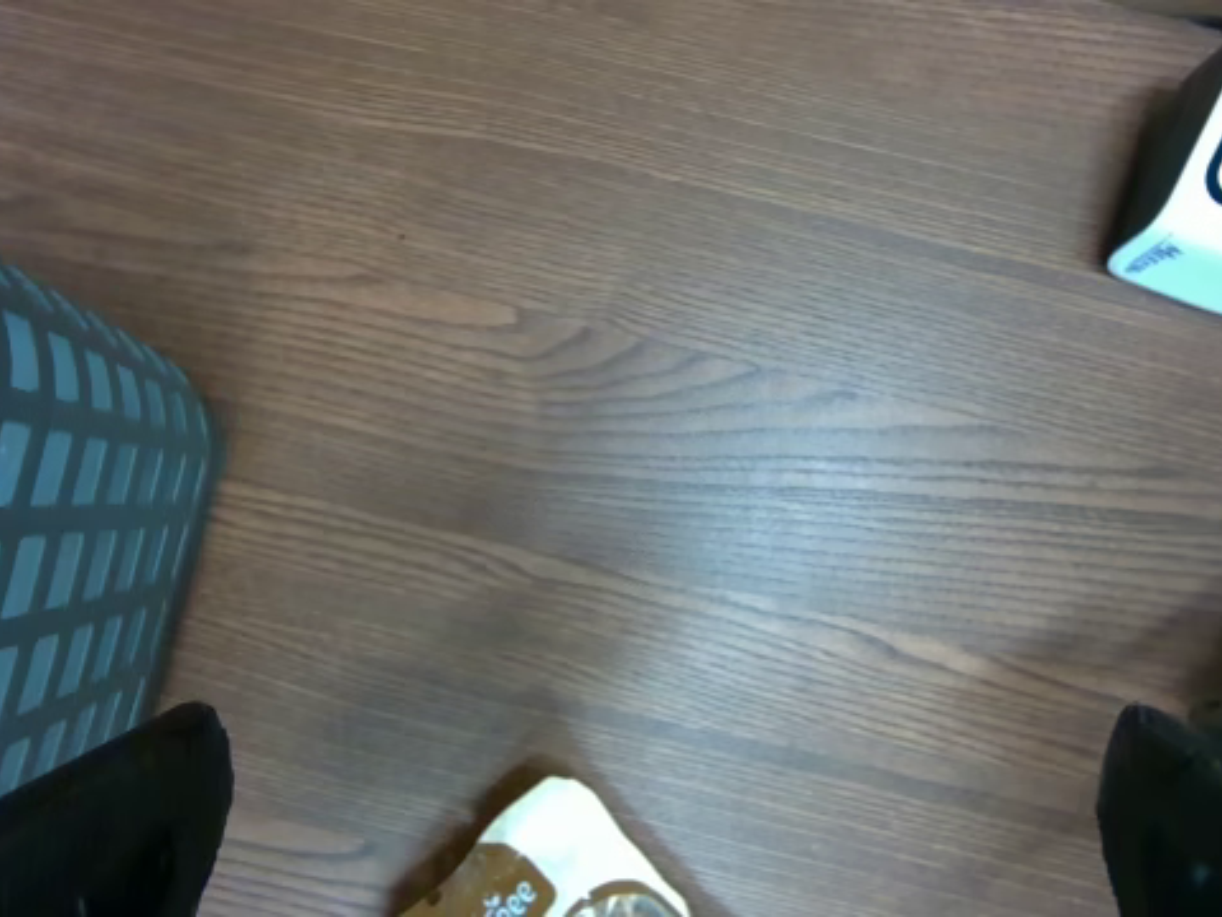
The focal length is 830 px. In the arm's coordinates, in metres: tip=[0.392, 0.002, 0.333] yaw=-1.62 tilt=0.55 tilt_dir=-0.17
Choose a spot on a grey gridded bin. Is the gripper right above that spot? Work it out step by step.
Grey gridded bin: pixel (24, 431)
Where the gripper would land: (604, 582)
Error right in the picture ≈ -0.175 m
Error up in the picture ≈ 0.053 m
Picture right, in the arm's axes = (cos(yaw), sin(yaw)) = (cos(-1.62), sin(-1.62)) = (-0.049, -0.999)
Picture up, in the arm's axes = (-sin(yaw), cos(yaw)) = (0.999, -0.049)
Move = error right × picture right + error up × picture up = -0.175 × (-0.049, -0.999) + 0.053 × (0.999, -0.049) = (0.062, 0.172) m
New position = tip + move = (0.392, 0.002) + (0.062, 0.172) = (0.454, 0.174) m
Distance to move = √(0.062² + 0.172²) = 0.183 m
Lined up (within 0.02 m)? 0.183 ≥ 0.02, so no
